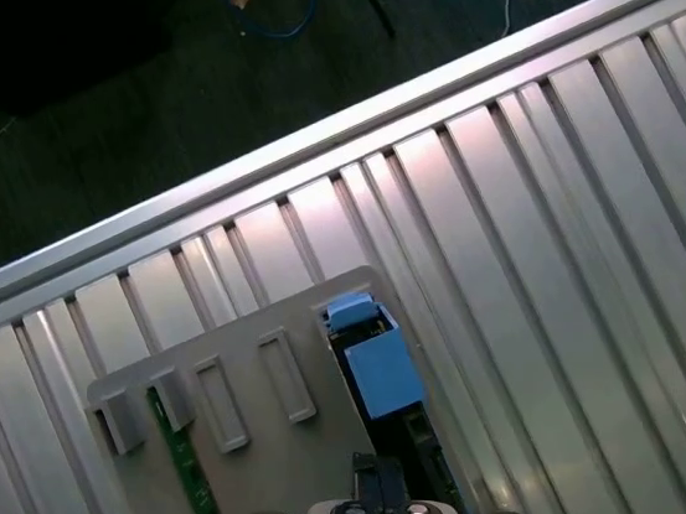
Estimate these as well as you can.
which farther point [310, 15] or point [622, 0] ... point [310, 15]
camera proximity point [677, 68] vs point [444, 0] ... point [677, 68]
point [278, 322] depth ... 31.9 cm
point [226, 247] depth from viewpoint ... 33.3 cm
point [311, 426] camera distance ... 31.3 cm
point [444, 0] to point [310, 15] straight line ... 33.6 cm
